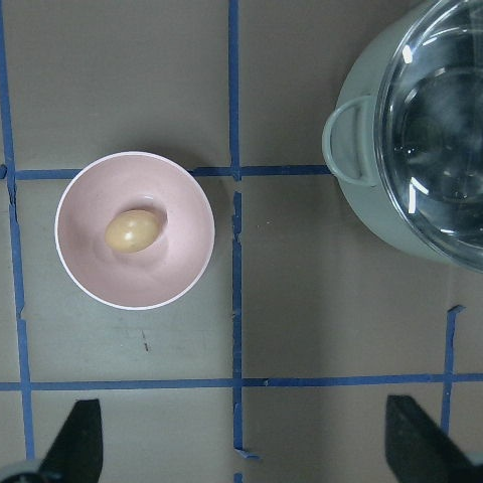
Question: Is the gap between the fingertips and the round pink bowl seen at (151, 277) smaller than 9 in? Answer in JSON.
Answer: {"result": false}

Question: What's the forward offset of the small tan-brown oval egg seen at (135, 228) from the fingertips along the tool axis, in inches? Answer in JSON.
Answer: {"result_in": 12.3}

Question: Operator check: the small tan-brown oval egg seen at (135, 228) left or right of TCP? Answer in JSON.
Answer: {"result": "left"}

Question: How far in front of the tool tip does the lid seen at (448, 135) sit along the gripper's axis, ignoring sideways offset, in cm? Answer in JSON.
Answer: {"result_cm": 30.6}

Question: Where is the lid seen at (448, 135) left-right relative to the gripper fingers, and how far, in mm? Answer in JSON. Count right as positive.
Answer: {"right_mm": 220}

